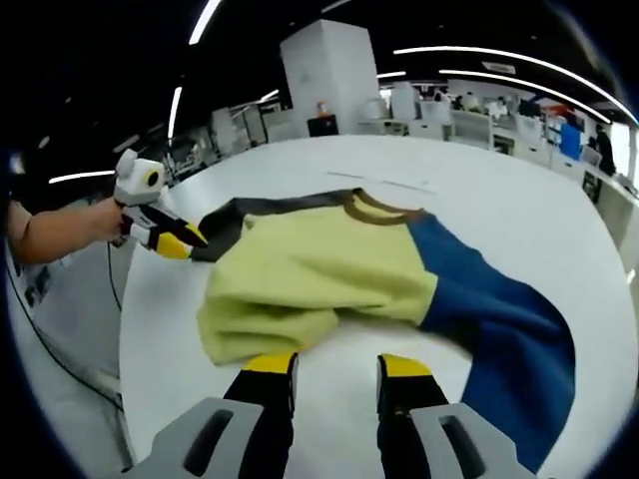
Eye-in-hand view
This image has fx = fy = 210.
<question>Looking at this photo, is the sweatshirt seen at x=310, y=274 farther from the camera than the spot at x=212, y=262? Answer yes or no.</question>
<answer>No</answer>
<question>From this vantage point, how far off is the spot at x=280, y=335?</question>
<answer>Approximately 15.0 centimetres</answer>
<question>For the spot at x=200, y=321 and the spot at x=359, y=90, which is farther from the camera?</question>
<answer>The spot at x=359, y=90</answer>
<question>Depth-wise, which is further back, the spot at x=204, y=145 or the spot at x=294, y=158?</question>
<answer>The spot at x=204, y=145</answer>
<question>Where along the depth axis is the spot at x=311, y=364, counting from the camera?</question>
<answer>Approximately 14.5 centimetres</answer>
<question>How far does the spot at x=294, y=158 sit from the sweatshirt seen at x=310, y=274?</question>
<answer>Approximately 71.3 centimetres</answer>
